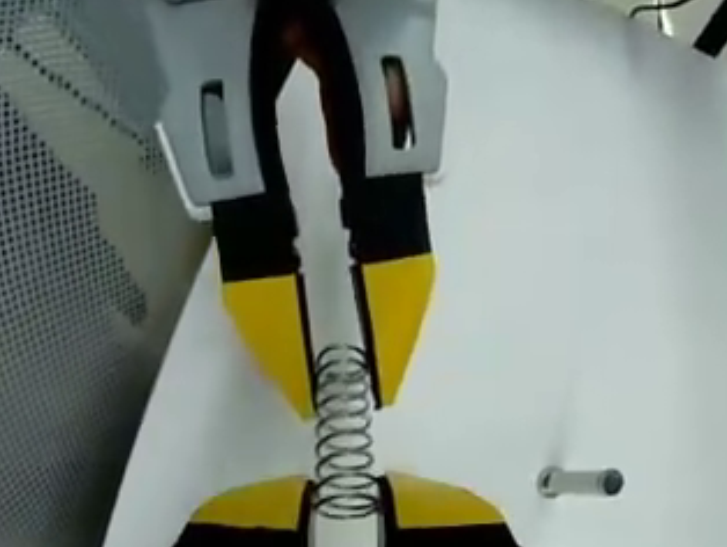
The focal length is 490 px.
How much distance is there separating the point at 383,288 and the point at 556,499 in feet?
0.55

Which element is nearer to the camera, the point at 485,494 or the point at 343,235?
the point at 485,494

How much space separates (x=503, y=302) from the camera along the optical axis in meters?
0.26

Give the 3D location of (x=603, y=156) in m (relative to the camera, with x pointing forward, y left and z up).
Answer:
(0.307, -0.168, 0.080)

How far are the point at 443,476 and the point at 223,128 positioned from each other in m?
0.18

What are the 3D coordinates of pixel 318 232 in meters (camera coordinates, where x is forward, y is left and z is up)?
(0.262, 0.024, 0.022)

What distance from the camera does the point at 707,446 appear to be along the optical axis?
23.3cm

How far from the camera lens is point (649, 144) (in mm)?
319

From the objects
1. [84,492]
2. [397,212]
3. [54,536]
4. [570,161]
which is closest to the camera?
[397,212]

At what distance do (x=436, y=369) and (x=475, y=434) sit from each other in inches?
1.50

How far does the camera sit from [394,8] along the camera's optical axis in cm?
12.3

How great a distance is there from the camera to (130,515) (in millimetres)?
194

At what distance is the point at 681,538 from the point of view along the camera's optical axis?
0.21 m

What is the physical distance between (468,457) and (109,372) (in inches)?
7.45

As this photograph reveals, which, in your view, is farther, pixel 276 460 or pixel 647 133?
pixel 647 133

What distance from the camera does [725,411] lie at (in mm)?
243

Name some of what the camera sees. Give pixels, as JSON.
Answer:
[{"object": "spring", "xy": [346, 425]}]

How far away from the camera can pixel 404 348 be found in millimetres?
138
